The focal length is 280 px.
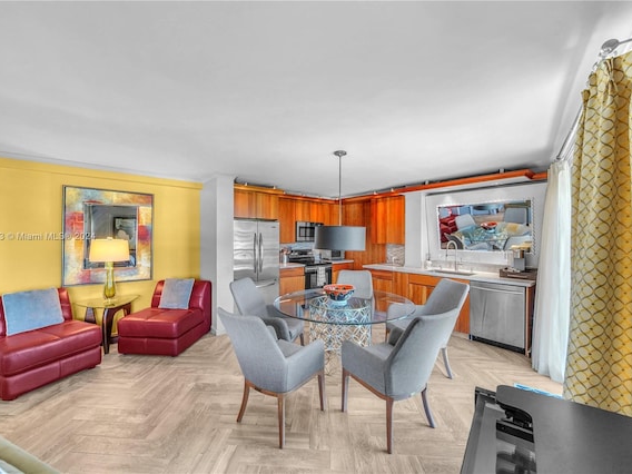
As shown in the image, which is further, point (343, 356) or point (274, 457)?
point (343, 356)

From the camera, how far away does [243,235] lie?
14.7 feet

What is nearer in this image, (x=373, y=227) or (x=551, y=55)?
(x=551, y=55)

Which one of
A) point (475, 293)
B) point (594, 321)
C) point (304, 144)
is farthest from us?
point (475, 293)

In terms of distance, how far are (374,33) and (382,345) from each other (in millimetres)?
2342

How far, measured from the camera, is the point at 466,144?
291cm

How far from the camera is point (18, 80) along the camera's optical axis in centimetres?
165

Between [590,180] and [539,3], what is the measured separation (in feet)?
2.68

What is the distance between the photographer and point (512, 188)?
415 cm

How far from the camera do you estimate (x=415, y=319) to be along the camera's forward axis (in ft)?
6.12

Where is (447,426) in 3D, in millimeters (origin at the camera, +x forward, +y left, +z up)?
(2221, -1032, -1488)

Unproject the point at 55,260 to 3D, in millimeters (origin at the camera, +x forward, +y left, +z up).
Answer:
(3450, 3300, -300)

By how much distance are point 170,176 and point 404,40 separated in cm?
395

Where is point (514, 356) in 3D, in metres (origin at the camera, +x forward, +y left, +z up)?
(3.54, -2.46, -1.49)

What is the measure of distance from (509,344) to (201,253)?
15.1 feet

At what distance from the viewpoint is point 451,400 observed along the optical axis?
2591 millimetres

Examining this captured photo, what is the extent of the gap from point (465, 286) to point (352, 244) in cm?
118

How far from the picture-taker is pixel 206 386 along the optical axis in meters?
2.77

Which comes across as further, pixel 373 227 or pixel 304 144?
pixel 373 227

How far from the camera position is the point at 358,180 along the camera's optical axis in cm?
465

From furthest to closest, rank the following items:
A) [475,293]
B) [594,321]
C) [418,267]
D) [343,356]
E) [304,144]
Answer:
[418,267], [475,293], [304,144], [343,356], [594,321]

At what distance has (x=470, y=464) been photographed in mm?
714

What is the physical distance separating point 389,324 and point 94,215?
407cm
